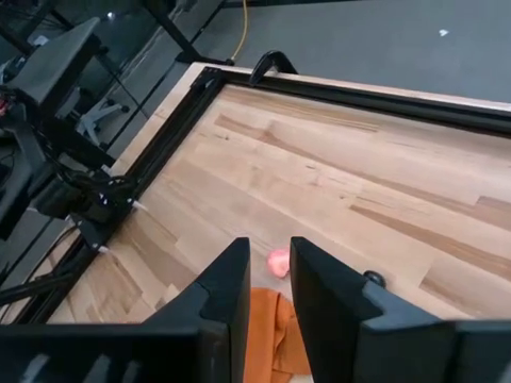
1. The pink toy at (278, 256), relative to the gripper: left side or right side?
right
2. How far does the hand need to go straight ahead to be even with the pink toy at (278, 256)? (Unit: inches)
10.7 inches
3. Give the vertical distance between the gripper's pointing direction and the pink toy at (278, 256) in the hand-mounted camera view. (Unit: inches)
down by 6.6 inches
